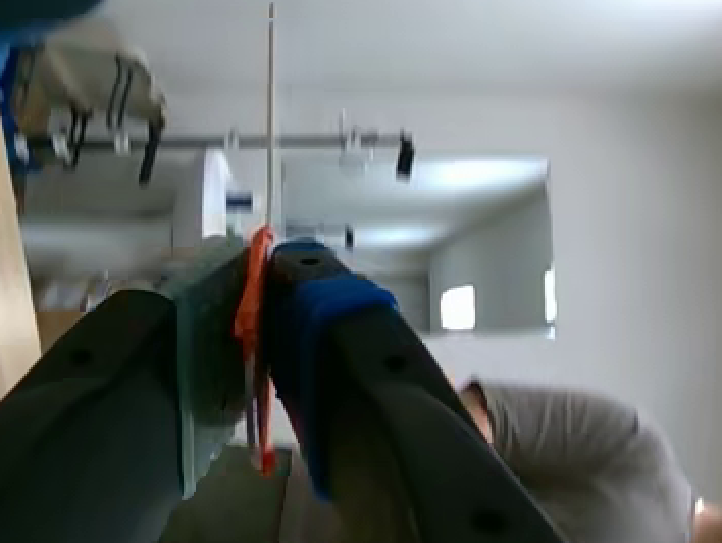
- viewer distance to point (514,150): 2.57m.
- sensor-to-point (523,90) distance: 2.53m.
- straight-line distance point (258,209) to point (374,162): 0.40m.
